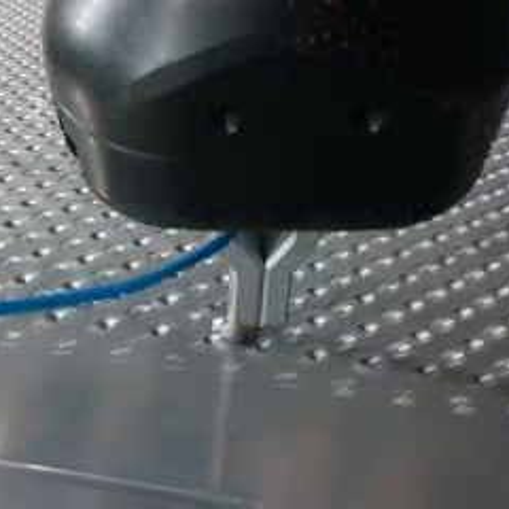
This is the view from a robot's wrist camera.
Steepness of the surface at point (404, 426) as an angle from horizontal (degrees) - 0 degrees
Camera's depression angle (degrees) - 33 degrees
